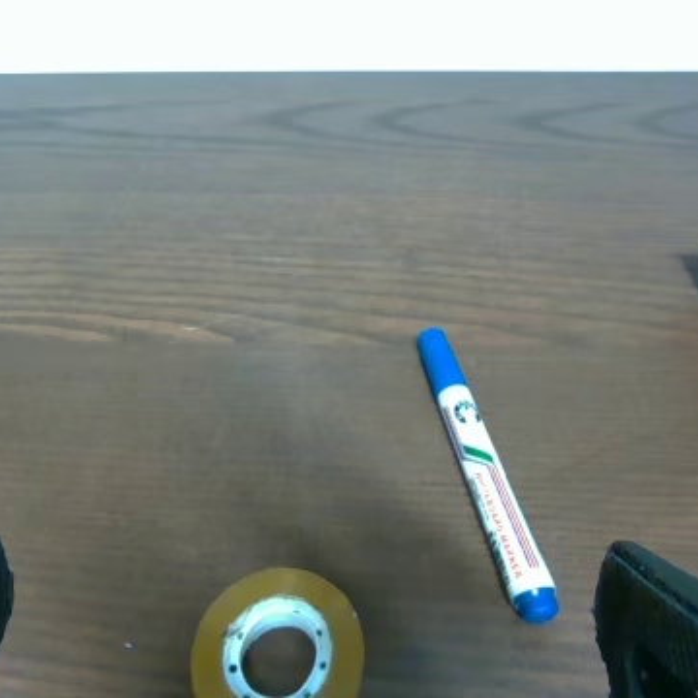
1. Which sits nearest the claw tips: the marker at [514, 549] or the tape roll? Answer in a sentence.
Given the marker and the tape roll, the closer one to the gripper is the tape roll.
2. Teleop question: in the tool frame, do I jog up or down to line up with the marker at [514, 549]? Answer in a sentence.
In the gripper's own frame, the vertical direction toward the marker at [514, 549] is down.
